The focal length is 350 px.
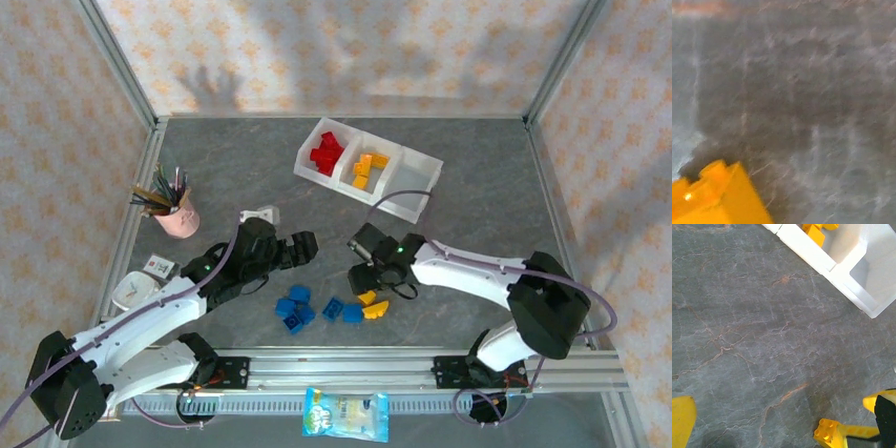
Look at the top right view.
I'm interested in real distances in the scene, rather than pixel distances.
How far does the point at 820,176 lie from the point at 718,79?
0.173 ft

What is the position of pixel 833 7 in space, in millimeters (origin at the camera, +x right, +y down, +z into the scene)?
(17, -36, 120)

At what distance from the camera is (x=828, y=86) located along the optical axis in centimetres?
12.6

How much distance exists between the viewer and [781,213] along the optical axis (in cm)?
13.9

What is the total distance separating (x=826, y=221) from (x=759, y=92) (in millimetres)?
56

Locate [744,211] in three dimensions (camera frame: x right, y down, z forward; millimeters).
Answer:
(-13, 33, 120)

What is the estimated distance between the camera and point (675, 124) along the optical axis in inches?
5.29

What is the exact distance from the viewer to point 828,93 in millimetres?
127

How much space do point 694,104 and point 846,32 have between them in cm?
6.2

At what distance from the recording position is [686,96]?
0.131m

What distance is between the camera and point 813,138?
0.430 ft

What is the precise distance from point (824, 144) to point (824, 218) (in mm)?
29

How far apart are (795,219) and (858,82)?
0.058 meters

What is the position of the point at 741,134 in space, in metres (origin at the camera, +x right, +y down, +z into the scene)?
(-0.016, 0.008, 0.133)

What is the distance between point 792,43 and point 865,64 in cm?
2.7

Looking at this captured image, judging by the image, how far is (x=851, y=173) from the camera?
0.133 meters

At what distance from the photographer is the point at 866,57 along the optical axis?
123 millimetres

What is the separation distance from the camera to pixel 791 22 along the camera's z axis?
122 millimetres
